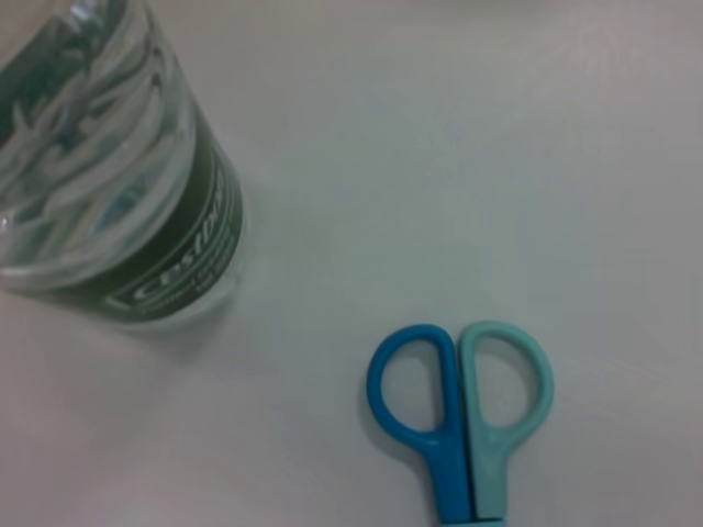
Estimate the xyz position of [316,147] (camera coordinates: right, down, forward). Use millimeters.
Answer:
(-9, -38, 217)

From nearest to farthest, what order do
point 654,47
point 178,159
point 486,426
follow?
point 178,159
point 486,426
point 654,47

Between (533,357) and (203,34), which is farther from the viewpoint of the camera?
(203,34)

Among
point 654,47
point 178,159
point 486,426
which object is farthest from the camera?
point 654,47

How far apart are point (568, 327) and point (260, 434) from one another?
3.82 inches

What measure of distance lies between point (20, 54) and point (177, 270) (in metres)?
0.069

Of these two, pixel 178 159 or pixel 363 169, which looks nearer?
pixel 178 159

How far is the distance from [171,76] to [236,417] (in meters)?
0.113

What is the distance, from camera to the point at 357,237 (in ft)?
0.688

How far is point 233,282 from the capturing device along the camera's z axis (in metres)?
0.197

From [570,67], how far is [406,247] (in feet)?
0.265

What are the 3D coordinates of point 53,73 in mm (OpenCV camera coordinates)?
(-40, -27, 93)

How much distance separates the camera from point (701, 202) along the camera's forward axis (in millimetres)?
209

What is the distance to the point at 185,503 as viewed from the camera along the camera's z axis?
0.638 ft

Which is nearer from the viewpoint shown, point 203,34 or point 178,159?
point 178,159

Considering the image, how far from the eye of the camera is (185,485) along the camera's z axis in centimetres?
19.6

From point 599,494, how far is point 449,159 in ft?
0.357

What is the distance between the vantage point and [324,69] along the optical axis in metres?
0.222

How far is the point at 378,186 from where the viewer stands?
0.213 meters

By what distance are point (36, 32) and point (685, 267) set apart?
0.187 meters

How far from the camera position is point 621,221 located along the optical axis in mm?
208

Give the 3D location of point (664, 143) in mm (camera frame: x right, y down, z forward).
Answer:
(101, -39, 214)

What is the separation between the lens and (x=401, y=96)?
0.220 meters
